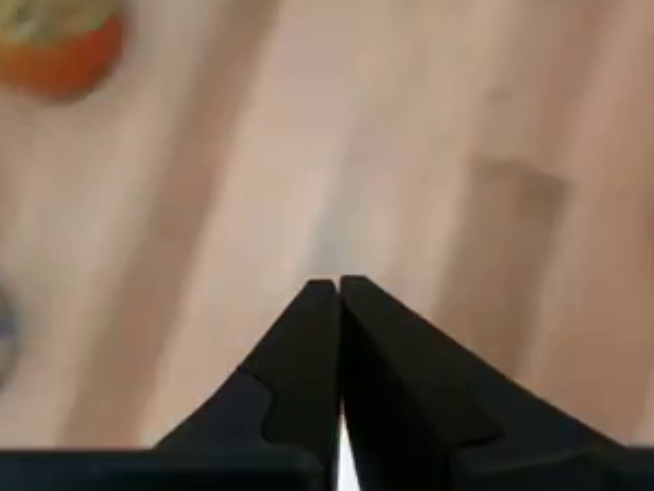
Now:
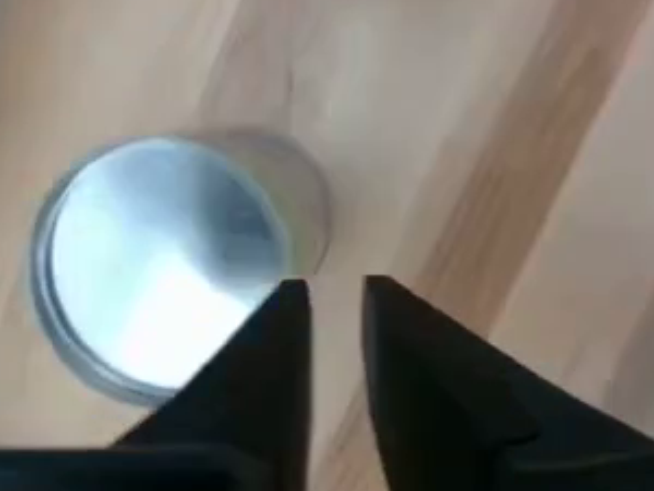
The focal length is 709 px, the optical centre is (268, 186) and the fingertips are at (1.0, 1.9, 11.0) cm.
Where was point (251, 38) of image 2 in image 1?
out of view
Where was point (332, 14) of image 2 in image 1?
[12, 172]
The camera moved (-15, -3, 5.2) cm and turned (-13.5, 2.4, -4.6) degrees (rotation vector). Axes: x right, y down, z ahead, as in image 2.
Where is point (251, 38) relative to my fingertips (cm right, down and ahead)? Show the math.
In image 1: out of view, so can't triangulate
Depth by eye ≈ 26.2 cm
Right of the camera = (x - centre x) · depth / focal length = (251 - 268) · 26.2 / 709 = -0.6 cm
Down from the camera = (y - centre y) · depth / focal length = (38 - 186) · 26.2 / 709 = -5.5 cm
From the fingertips = (right, down, depth) - fingertips = (-0.6, -5.5, 26.2) - (1.0, 1.9, 11.0) = (-1.6, -7.4, 15.2) cm
Between the fingers? no
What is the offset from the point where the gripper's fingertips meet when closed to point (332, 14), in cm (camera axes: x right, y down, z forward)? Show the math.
In image 1: (12, 172)
Lens distortion: small
With the camera's turn undone = (12, 172) rotated by (13.5, -2.4, 4.6) degrees = (-23, -24)
Parallax in x = -23 - 332 = -355 px
Pixels from centre = -23 - 268 = -291 px
Depth = (focal length · move right - pixels from centre · move ahead) / parallax = (709 · (-15) - (-291) · 5.2) / (-355) = (-10635 - (-1513.2)) / (-355) = -9121.8 / (-355) = 25.7 cm
Right of the camera = (x - centre x) · depth / focal length = (332 - 268) · 25.7 / 709 = 2.3 cm
Down from the camera = (y - centre y) · depth / focal length = (14 - 186) · 25.7 / 709 = -6.2 cm
From the fingertips = (right, down, depth) - fingertips = (2.3, -6.2, 25.7) - (1.0, 1.9, 11.0) = (1.3, -8.1, 14.7) cm
Between the fingers? no
